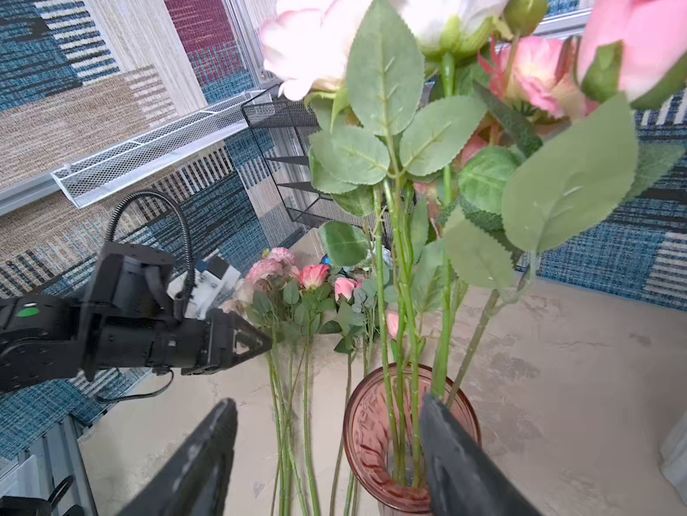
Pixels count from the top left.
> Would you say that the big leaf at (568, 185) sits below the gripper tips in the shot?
No.
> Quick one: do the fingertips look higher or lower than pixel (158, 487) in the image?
In the image, the fingertips appear higher than pixel (158, 487).
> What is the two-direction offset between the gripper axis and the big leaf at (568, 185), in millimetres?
To center the big leaf at (568, 185) on the tool axis, the gripper moves 107 mm right and 53 mm up.
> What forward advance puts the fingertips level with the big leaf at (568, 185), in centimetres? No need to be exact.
Around 7 cm to go.
